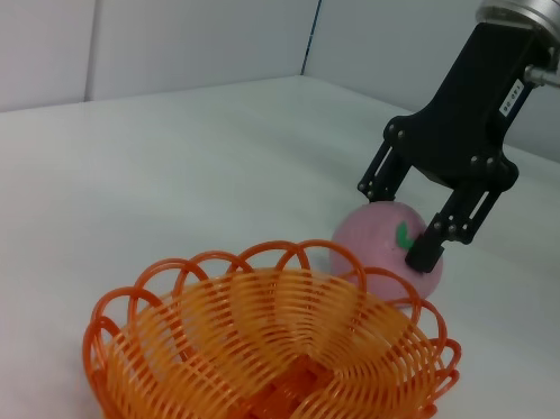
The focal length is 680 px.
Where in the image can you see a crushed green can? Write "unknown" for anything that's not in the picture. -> unknown
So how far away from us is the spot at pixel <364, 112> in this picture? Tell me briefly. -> The spot at pixel <364, 112> lies at roughly 79.8 centimetres from the camera.
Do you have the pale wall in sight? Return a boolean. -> true
